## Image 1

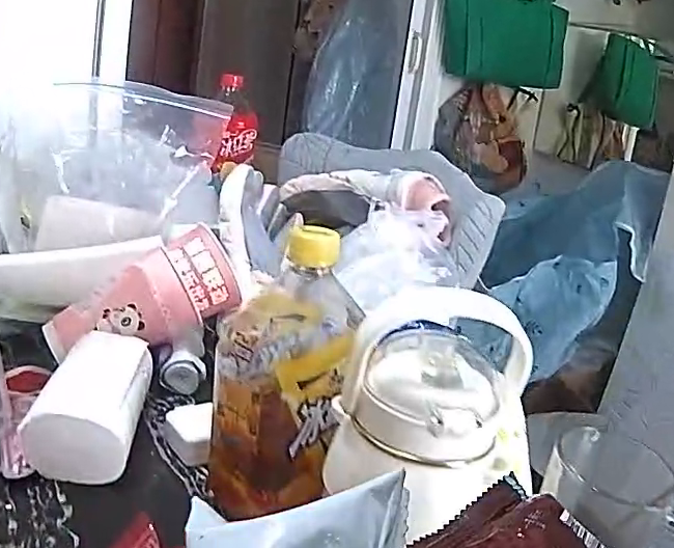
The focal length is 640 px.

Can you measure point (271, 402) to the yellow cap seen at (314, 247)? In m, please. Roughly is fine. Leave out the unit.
0.09

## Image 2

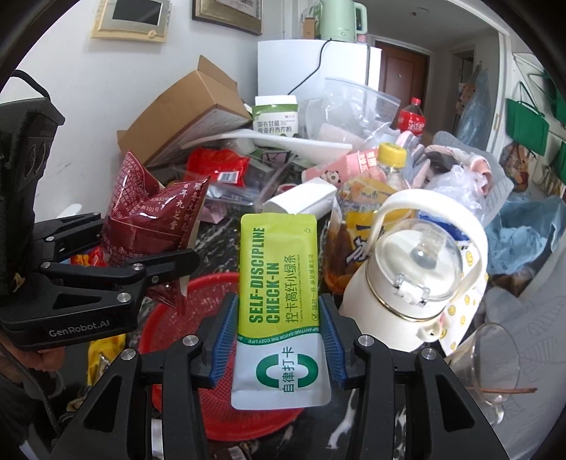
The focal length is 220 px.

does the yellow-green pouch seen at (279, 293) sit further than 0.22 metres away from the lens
no

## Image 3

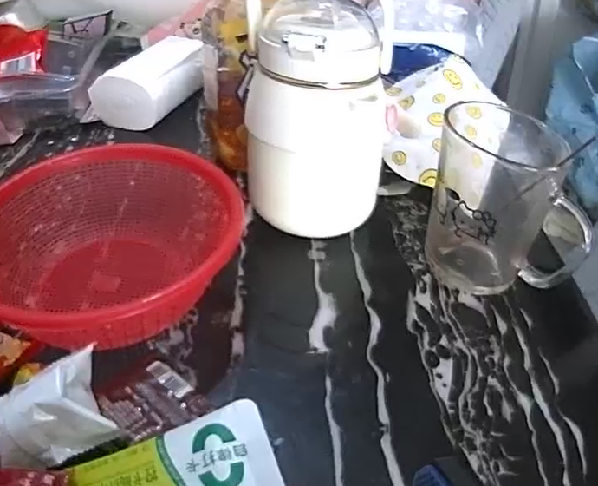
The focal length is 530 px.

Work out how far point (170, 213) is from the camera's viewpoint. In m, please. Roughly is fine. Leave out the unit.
0.37

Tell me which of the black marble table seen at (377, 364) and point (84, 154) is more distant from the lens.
point (84, 154)

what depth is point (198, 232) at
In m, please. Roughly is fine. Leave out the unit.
0.35

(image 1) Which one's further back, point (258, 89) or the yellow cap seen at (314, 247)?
point (258, 89)

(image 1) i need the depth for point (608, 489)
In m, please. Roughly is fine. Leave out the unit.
0.36

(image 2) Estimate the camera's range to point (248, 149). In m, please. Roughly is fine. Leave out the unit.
0.49

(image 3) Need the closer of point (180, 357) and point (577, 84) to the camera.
point (180, 357)

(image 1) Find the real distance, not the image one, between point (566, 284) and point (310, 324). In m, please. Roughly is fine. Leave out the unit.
1.41

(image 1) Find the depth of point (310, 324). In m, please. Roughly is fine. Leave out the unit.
0.36

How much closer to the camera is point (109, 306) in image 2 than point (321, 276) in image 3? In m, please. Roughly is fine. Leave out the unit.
0.29

